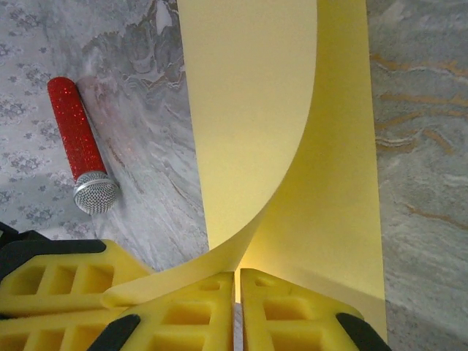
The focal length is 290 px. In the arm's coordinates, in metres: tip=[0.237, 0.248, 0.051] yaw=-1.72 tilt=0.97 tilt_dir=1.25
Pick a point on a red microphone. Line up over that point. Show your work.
Red microphone: at (80, 150)
Spot straight below the gripper: (308, 250)
Offset right in the picture: about -0.340 m
Offset up in the picture: about -0.010 m (measured parallel to the ground, though from here the point appears above the landing spot)
Picture right, in the arm's axes = (cos(yaw), sin(yaw)) = (cos(-1.72), sin(-1.72)) = (-0.149, -0.989)
Picture up, in the arm's axes = (-sin(yaw), cos(yaw)) = (0.989, -0.149)
Move = offset right * picture right + offset up * picture up = -0.340 * (-0.149, -0.989) + (-0.010) * (0.989, -0.149) = (0.041, 0.338) m
Goal = tip + move = (0.237, 0.248) + (0.041, 0.338) = (0.278, 0.586) m
Distance to move = sqrt(0.041^2 + 0.338^2) = 0.340 m
Lined up already (within 0.02 m)? 0.340 >= 0.02, so no
